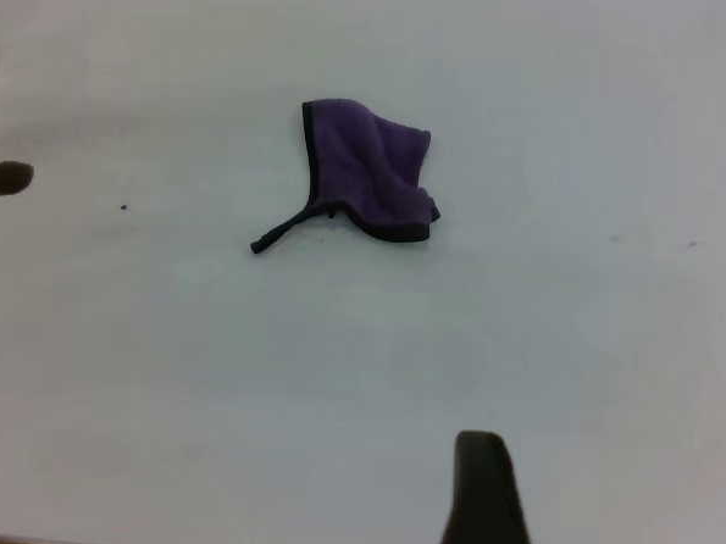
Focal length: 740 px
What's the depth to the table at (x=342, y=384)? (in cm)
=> 49.5 centimeters
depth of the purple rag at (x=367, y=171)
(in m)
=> 0.573 meters
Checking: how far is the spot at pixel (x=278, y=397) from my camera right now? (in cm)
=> 49.0 centimeters
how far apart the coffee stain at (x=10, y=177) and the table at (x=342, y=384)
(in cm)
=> 30.8 centimeters
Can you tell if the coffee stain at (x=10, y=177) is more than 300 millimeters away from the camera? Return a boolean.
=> true
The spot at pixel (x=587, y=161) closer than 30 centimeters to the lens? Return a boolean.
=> false
